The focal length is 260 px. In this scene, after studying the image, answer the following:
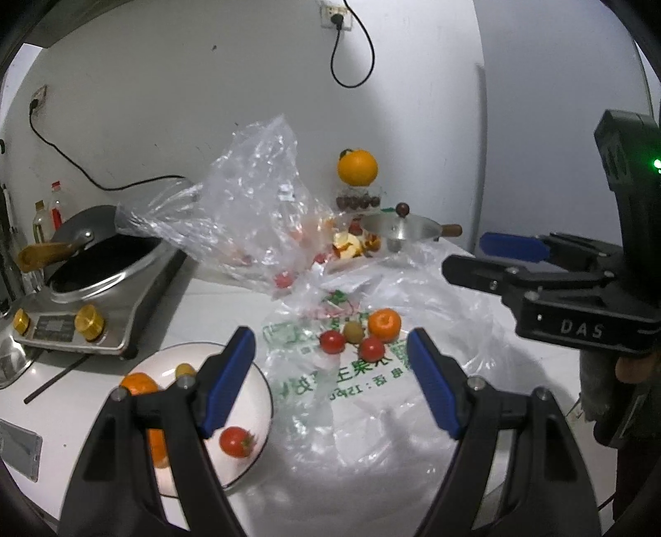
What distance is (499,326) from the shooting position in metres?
0.288

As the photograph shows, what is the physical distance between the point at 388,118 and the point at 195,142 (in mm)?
542

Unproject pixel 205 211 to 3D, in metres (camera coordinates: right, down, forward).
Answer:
(-0.181, -0.083, 0.330)

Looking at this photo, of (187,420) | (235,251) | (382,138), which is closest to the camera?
(187,420)

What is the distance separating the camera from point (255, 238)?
0.378 meters

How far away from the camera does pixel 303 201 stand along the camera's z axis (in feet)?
1.365

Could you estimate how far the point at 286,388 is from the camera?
23.4cm

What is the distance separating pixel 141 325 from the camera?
288 mm

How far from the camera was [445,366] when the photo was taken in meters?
0.085

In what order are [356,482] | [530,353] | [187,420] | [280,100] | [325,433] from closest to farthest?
[187,420]
[356,482]
[325,433]
[530,353]
[280,100]

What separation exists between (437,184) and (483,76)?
1.720 ft

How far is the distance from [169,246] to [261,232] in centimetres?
17.0

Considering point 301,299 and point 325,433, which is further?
point 301,299

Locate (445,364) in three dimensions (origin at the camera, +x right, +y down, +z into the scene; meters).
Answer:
(0.044, 0.037, 0.086)

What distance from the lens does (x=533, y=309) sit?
7.8cm

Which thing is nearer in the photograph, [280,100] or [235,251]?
[235,251]

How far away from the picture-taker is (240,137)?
0.394m

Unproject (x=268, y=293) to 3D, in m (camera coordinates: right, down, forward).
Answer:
(-0.100, 0.040, 0.398)

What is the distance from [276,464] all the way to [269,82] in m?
0.735

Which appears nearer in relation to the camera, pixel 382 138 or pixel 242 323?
pixel 242 323

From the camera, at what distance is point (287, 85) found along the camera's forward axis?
52.5 cm

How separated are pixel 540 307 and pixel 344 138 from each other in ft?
2.203

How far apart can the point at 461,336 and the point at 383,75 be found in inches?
27.94
